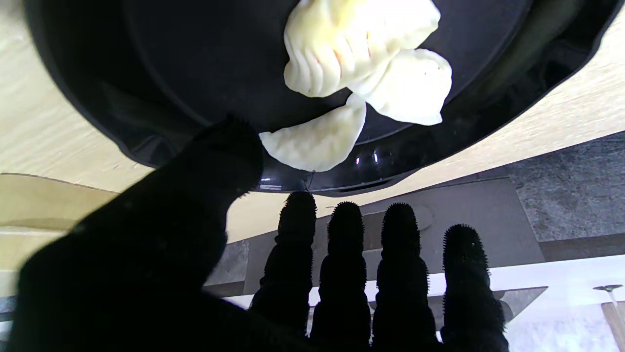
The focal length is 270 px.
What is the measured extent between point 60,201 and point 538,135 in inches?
17.42

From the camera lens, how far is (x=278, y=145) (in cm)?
17.5

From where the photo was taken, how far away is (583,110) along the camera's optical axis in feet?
0.78

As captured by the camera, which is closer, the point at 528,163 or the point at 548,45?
the point at 548,45

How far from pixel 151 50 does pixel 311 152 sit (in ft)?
0.32

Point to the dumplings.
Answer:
[361,73]

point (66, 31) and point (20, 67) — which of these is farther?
point (20, 67)

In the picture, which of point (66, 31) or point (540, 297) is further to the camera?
point (540, 297)

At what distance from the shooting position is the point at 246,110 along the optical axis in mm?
162

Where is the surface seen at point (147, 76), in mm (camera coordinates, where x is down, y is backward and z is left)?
(-46, -120, 78)

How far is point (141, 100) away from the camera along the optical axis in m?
0.12

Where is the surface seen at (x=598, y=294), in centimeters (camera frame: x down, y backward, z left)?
(12.5, -27.9, -30.0)

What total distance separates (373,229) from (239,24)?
33.0 centimetres

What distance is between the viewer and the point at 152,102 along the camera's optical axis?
0.417ft

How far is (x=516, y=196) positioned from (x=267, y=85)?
0.35 m

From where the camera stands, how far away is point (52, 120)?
0.15 metres

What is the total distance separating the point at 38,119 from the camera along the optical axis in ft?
0.48

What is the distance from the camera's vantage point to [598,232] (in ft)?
1.01
